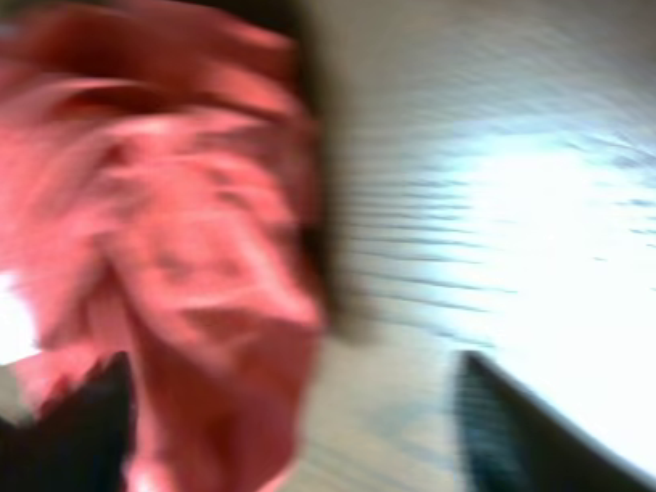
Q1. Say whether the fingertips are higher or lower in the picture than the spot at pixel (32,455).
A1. higher

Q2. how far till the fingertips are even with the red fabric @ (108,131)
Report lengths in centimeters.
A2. 6 cm

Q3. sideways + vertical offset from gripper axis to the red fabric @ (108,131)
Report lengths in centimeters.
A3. left 5 cm; up 3 cm

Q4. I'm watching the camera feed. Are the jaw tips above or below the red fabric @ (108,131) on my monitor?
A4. below

